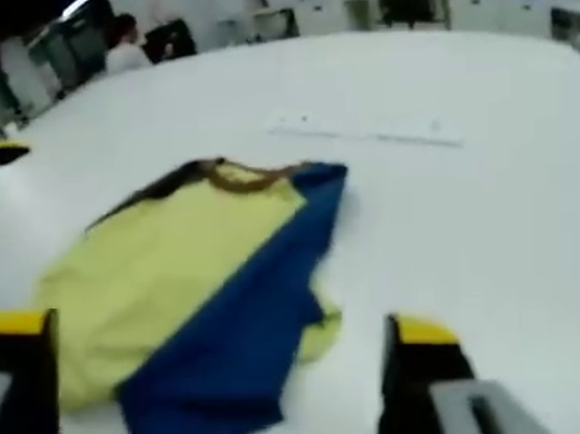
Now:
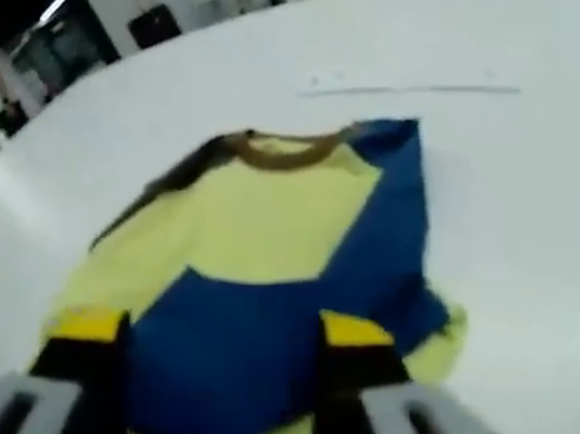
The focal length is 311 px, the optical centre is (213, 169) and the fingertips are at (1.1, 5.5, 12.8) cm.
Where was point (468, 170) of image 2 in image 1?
[383, 211]
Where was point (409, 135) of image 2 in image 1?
[337, 177]
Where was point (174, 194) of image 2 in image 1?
[152, 201]
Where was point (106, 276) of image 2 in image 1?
[89, 253]
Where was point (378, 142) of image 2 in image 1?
[313, 180]
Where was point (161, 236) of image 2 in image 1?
[133, 233]
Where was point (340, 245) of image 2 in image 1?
[250, 253]
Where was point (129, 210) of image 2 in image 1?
[116, 208]
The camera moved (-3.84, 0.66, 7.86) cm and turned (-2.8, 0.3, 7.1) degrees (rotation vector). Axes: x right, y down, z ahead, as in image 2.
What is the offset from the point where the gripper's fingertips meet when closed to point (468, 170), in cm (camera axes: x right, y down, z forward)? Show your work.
Same point in image 1: (383, 211)
Lens distortion: too large to triangulate
Depth ~ 18.2 cm
Right of the camera ~ 19.9 cm
Down from the camera ~ 0.1 cm
From the fingertips = (right, down, depth) - fingertips = (19.9, 0.1, 18.2) - (1.1, 5.5, 12.8) = (18.8, -5.4, 5.4) cm
Would the fingertips close on that exact spot? no
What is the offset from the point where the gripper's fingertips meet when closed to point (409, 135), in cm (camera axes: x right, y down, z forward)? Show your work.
Same point in image 1: (337, 177)
Lens distortion: too large to triangulate
Depth ~ 21.2 cm
Right of the camera ~ 15.7 cm
Down from the camera ~ -2.7 cm
From the fingertips = (right, down, depth) - fingertips = (15.7, -2.7, 21.2) - (1.1, 5.5, 12.8) = (14.6, -8.2, 8.4) cm
Would the fingertips close on that exact spot? no
